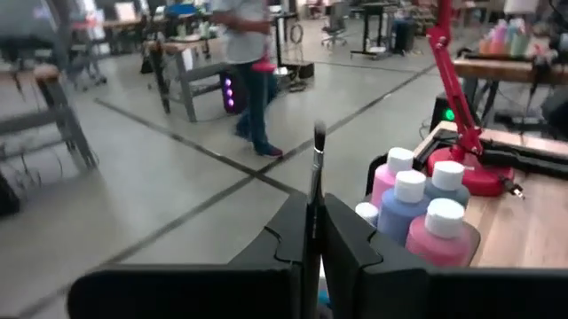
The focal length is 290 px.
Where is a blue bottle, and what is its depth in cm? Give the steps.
Pixel: (405, 202)
Edges: (385, 192), (420, 215)
Span in pixels = sqrt((420 - 385)^2 + (215 - 192)^2) = 42 px
Actual span ≈ 4.1 cm
Depth = focal length * actual span / span in pixels = 290 * 4.1 / 42 = 28.3 cm
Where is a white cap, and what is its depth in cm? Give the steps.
Pixel: (445, 215)
Edges: (440, 237), (448, 199)
Span in pixels = sqrt((448 - 440)^2 + (237 - 199)^2) = 39 px
Actual span ≈ 3.3 cm
Depth = focal length * actual span / span in pixels = 290 * 3.3 / 39 = 24.5 cm
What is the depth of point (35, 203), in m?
2.095
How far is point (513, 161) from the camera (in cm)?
52.9
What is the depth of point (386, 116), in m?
3.222
